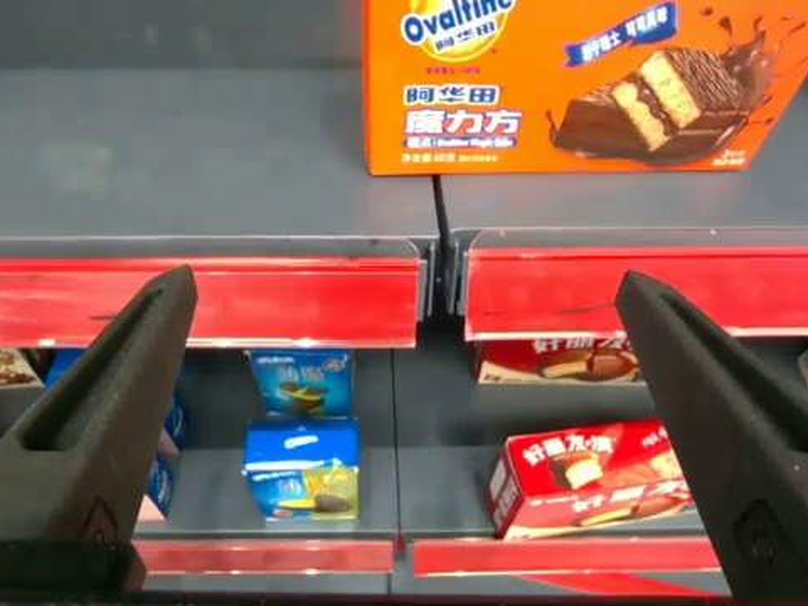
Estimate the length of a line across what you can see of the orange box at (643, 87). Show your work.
Real size ~ 17.9 cm
Edges: (364, 87), (800, 87)
Apparent size = 800 - 364 = 436 px
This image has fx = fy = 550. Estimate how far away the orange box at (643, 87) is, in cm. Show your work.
Depth = focal length * real size / apparent size = 550 * 17.9 / 436 = 22.6 cm
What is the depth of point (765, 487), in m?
0.076
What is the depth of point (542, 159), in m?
0.251
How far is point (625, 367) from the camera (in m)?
0.628
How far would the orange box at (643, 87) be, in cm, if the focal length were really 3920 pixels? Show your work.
Depth = focal length * real size / apparent size = 3920 * 17.9 / 436 = 160.9 cm
